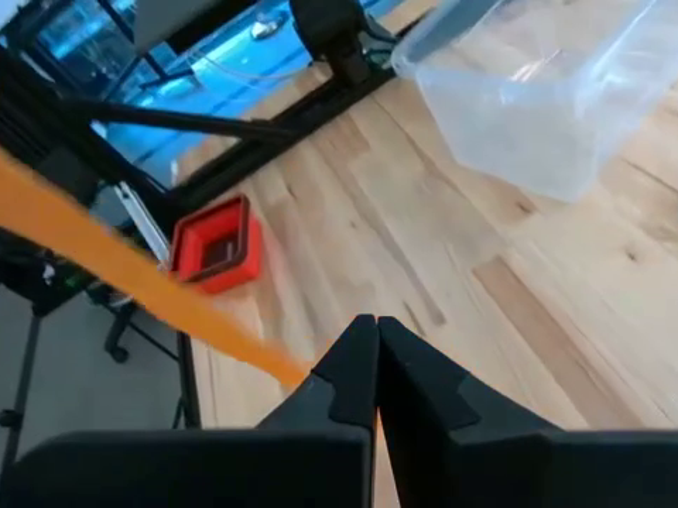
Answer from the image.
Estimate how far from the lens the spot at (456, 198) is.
19.5 inches
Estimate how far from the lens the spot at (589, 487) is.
1.4 inches
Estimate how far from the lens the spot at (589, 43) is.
21.3 inches
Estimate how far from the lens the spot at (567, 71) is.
20.9 inches
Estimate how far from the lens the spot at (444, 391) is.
2.7 inches
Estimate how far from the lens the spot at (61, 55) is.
111.6 inches
